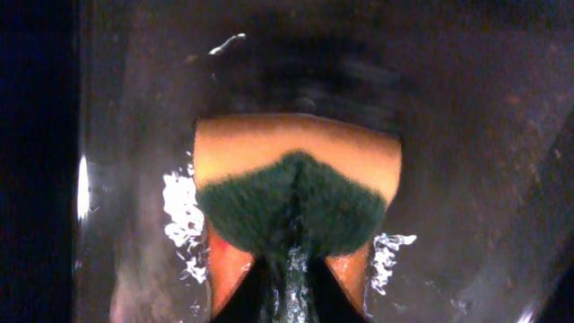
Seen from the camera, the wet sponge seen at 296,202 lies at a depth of 7.5 centimetres.
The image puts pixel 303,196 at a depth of 7.5 centimetres.
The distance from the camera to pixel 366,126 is 9.2 centimetres.
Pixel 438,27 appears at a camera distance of 8.2 centimetres.
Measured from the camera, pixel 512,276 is 10.9 centimetres away.
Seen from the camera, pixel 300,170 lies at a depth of 7.3 centimetres.
